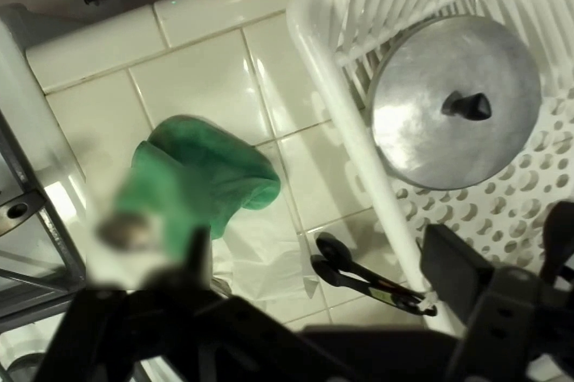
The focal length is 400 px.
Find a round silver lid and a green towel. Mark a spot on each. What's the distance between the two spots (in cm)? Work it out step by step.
Round silver lid: at (459, 101), depth ~ 34.3 cm
Green towel: at (221, 167), depth ~ 40.4 cm
Offset across the image ~ 21.6 cm
Depth offset = 40.4 - 34.3 = 6.1 cm
Total distance = sqrt(offset across the image**2 + depth offset**2) = sqrt(21.6**2 + 6.1**2) = 22.4 cm
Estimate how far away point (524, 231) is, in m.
0.47
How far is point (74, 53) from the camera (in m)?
0.36
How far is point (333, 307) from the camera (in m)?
0.49
